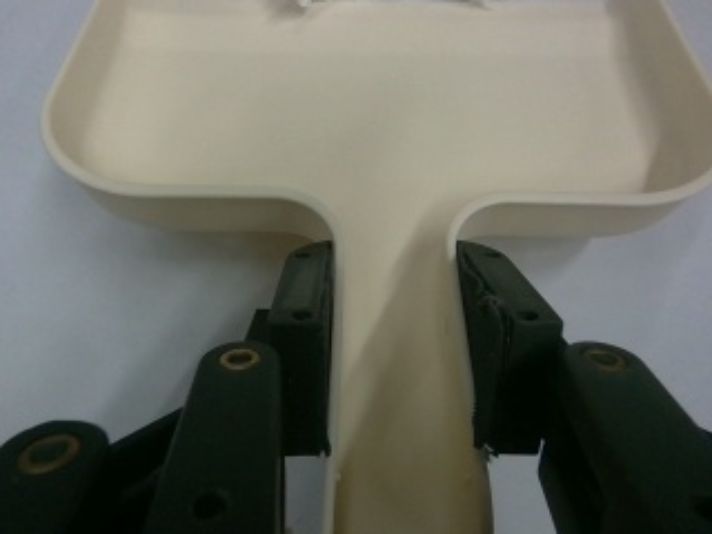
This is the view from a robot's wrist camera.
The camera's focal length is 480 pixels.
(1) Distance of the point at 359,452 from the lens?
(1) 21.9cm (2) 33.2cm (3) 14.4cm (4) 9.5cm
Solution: (4) 9.5cm
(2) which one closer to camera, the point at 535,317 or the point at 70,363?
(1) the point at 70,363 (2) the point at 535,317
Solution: (2) the point at 535,317
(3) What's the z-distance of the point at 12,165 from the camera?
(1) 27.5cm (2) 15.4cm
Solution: (2) 15.4cm
